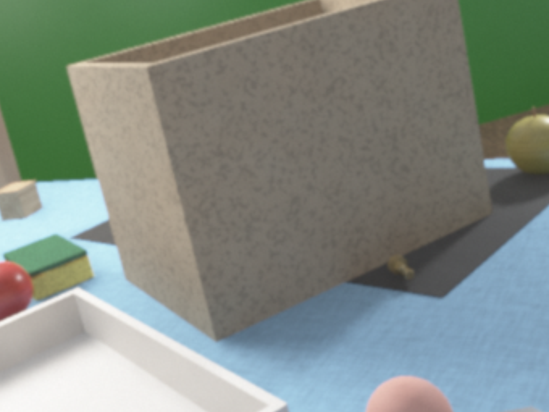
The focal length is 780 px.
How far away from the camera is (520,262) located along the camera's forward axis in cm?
64.2

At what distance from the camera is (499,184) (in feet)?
2.68

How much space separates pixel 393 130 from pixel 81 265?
1.140 ft

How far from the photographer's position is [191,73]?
56.6cm

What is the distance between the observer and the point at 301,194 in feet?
2.08

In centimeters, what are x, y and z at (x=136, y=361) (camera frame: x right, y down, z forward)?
(-10.5, 11.7, 59.7)

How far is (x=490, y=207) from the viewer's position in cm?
74.6

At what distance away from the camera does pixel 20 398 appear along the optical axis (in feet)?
1.93

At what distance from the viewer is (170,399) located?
543 mm

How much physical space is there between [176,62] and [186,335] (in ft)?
0.73

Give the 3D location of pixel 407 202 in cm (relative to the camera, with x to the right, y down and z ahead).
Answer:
(11.5, -0.4, 69.3)

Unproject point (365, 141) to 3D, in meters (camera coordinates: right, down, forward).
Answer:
(0.076, -0.054, 0.659)

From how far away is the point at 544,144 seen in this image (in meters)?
0.79

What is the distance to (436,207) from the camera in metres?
0.71
